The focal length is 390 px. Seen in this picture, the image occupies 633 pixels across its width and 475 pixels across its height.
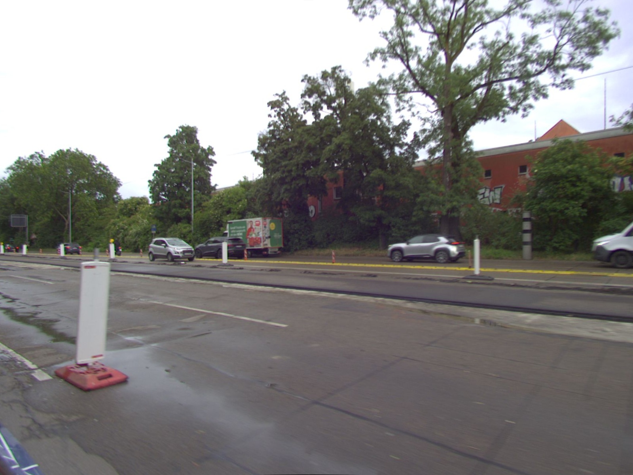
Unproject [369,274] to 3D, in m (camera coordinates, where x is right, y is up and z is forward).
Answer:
(2.15, -1.45, 16.10)

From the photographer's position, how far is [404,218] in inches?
1210

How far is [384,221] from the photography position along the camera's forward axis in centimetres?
2651

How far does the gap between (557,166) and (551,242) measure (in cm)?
449

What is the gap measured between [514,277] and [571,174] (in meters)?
8.61

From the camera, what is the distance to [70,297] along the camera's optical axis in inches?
469

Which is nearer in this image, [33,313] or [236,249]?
[33,313]

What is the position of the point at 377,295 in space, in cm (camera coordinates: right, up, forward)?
(158, -146, 1028)

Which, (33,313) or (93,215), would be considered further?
(93,215)

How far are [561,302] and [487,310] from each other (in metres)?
1.65

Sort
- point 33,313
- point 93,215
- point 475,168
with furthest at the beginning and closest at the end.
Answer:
point 93,215, point 475,168, point 33,313

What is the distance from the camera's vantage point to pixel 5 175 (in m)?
72.8

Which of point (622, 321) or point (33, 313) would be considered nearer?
point (622, 321)

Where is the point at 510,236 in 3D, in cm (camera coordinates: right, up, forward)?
(1129, 5, 2307)

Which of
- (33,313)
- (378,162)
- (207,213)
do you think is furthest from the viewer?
(207,213)

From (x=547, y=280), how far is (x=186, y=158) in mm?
39013

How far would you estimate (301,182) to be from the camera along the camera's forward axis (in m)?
28.3

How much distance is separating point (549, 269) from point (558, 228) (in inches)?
266

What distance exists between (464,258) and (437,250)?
1396 millimetres

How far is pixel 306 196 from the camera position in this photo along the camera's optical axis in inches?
1140

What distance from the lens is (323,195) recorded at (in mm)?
30840

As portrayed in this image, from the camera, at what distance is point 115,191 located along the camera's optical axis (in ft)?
254

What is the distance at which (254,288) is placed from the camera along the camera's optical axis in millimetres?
13078
